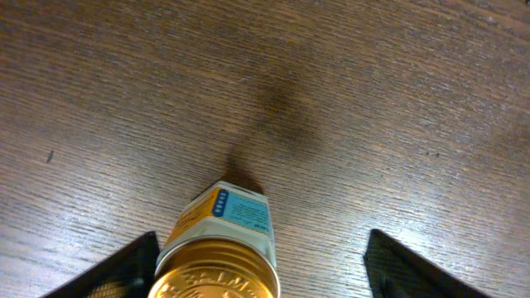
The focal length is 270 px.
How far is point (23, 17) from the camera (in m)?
0.103
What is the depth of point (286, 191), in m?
0.126
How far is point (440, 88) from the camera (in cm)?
11.3
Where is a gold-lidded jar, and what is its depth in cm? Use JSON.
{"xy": [212, 267], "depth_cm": 7.6}
